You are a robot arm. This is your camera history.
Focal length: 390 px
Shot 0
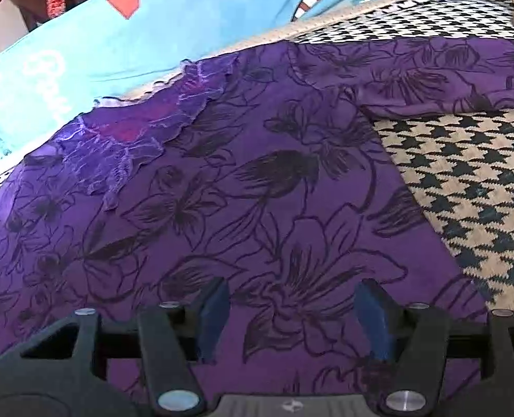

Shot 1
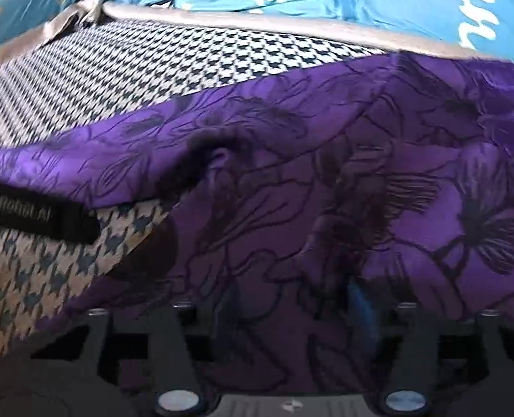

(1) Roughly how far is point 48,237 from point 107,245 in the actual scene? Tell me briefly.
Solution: Close to 7.8 cm.
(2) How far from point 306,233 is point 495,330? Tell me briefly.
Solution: Approximately 12.4 cm.
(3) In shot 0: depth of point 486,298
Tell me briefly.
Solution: It's roughly 16.8 cm from the lens.
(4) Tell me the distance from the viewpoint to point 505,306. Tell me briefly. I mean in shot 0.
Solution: Approximately 16.1 cm.
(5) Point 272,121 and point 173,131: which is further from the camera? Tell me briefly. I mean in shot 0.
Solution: Point 173,131 is the more distant one.
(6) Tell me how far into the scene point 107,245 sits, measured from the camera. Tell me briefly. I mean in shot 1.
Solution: Close to 22.6 cm.
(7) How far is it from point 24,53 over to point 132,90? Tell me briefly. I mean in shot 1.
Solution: About 50.4 cm apart.
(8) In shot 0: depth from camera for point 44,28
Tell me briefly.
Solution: Its depth is about 50.9 cm.
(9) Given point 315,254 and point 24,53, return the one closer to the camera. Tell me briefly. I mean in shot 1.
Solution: The nearer one is point 315,254.
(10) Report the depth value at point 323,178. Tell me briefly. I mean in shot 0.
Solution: About 25.8 cm.
